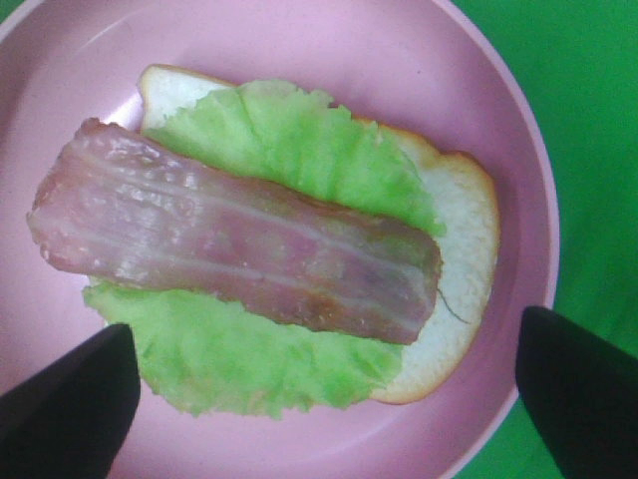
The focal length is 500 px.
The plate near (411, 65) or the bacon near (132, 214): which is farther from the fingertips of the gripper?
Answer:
The plate
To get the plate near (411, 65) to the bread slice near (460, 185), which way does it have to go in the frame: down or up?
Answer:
Down
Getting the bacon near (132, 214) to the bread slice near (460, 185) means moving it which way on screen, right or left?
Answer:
Right
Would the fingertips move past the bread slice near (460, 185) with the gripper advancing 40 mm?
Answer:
No
